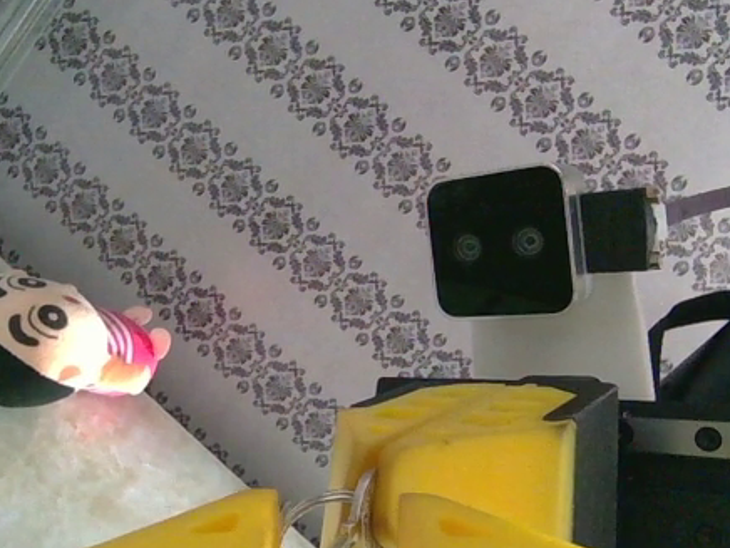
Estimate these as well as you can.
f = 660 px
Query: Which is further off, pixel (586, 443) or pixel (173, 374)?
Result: Between pixel (586, 443) and pixel (173, 374), the more distant from the lens is pixel (173, 374).
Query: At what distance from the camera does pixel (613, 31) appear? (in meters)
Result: The camera is separated from pixel (613, 31) by 0.626 m.
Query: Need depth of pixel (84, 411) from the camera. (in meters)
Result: Pixel (84, 411) appears at a camera distance of 0.569 m.
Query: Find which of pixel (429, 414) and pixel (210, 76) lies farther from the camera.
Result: Between pixel (429, 414) and pixel (210, 76), the one lying at greater depth is pixel (210, 76).
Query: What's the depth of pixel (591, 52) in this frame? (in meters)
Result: Seen from the camera, pixel (591, 52) lies at a depth of 0.631 m.
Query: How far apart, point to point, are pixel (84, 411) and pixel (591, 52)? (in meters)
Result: Pixel (591, 52) lies at a distance from pixel (84, 411) of about 0.571 m.
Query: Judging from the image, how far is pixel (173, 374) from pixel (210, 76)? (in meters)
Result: Pixel (210, 76) lies at a distance from pixel (173, 374) of about 0.328 m.
